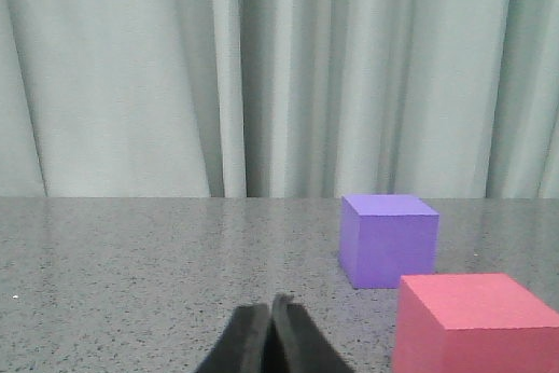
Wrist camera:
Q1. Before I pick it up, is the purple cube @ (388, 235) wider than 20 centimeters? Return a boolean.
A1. false

